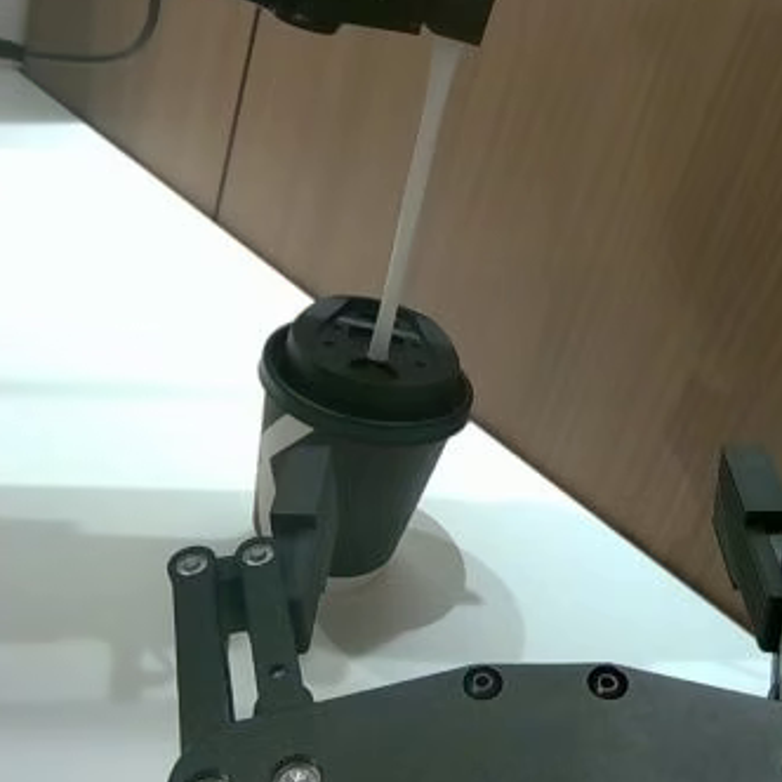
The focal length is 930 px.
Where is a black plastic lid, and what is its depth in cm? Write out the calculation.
Pixel: (413, 396)
Opposite edges: (266, 345), (472, 396)
Apparent size = sqrt((472 - 266)^2 + (396 - 345)^2) = 212 px
Physical size: about 8.8 cm
Distance = focal length * physical size / apparent size = 930 * 8.8 / 212 = 38.6 cm
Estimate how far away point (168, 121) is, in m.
0.767
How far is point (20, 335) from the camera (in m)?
0.511
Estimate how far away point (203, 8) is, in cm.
71.5
